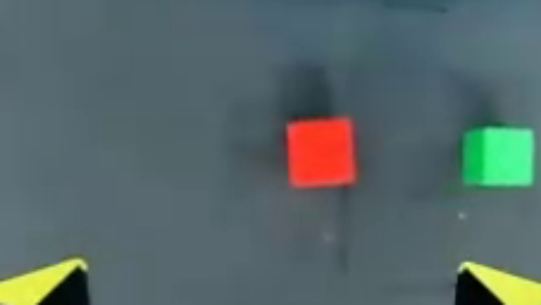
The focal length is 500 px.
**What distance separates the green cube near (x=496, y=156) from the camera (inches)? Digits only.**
9.6

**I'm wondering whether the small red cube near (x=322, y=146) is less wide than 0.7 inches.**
no

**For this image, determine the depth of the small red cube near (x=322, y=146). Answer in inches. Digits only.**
9.6

